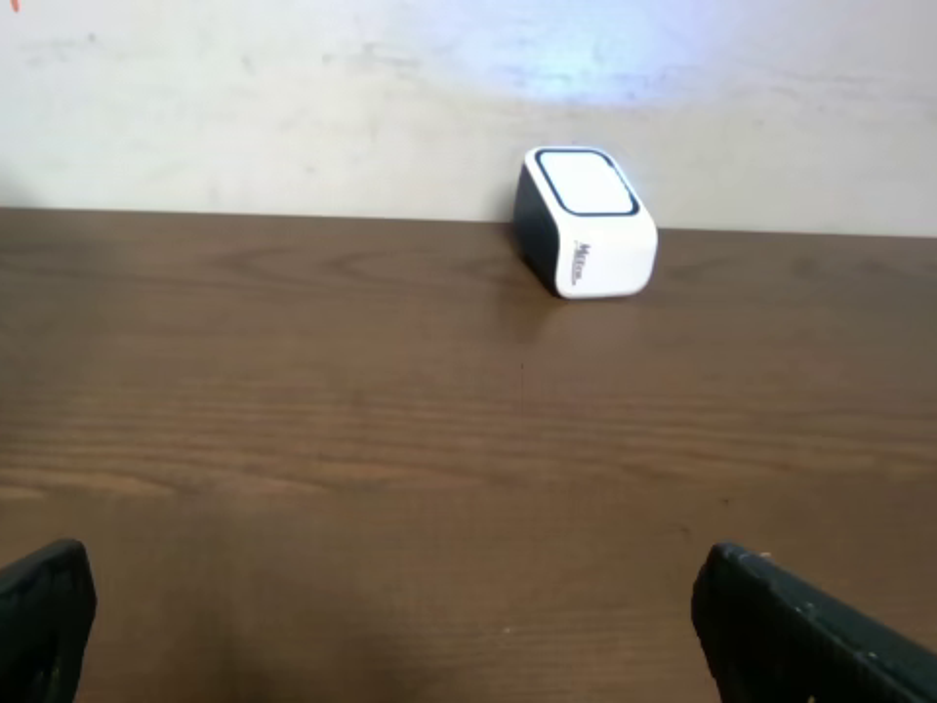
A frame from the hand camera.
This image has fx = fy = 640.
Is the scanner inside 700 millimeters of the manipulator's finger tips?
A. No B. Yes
B
